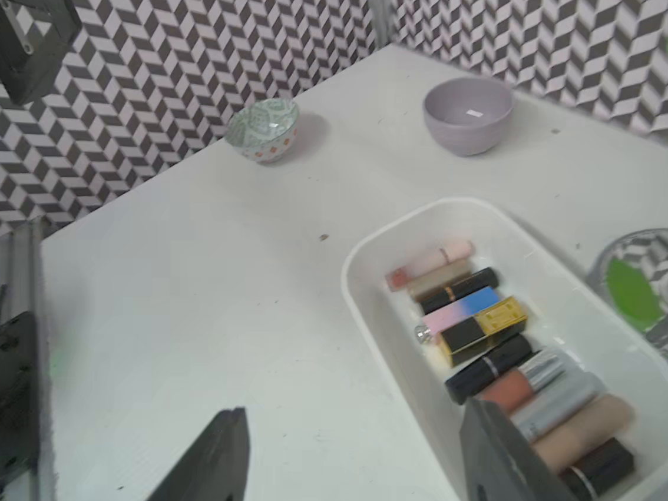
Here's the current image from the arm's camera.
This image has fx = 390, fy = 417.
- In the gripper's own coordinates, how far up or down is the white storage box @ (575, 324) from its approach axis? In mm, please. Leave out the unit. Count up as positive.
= -132
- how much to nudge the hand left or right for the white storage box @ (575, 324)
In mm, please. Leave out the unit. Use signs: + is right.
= 182
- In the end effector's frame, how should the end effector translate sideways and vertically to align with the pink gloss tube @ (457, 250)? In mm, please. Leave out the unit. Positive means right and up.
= (121, -138)
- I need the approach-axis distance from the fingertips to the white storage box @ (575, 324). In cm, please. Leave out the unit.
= 17.1
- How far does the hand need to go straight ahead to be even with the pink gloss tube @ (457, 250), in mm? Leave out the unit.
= 273
